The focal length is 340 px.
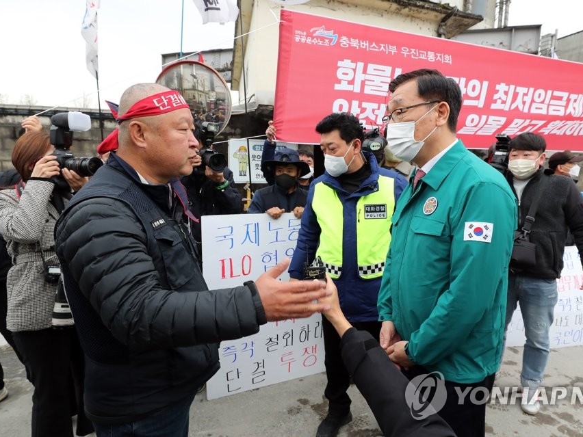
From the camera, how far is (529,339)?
2.59m

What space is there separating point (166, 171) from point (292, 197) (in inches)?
80.9

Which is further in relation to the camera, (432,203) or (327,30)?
(327,30)

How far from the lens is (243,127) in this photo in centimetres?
668

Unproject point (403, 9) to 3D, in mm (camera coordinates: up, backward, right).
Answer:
(4665, -7528, 2512)

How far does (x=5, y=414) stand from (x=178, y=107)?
2971 millimetres

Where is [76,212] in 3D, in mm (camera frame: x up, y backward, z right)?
(18, -1059, -639)

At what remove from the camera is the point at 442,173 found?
4.56ft

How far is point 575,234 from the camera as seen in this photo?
2610 mm

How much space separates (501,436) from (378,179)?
6.73 feet

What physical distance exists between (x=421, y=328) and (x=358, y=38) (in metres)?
3.46

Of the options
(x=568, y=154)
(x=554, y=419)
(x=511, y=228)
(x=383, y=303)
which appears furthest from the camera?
(x=568, y=154)

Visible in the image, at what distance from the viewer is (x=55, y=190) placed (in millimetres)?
2084

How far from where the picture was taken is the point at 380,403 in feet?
3.30

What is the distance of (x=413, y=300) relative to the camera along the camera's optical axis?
141cm

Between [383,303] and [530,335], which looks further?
[530,335]

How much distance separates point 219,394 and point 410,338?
199 cm

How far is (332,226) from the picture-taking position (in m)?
2.27

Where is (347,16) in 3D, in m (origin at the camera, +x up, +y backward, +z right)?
(4.37, -7.33, 1.23)

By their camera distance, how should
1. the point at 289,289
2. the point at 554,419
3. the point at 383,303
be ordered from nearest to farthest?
the point at 289,289 < the point at 383,303 < the point at 554,419

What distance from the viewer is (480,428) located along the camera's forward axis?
1467 millimetres

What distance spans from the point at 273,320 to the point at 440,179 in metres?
0.92

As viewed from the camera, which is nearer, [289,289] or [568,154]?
[289,289]
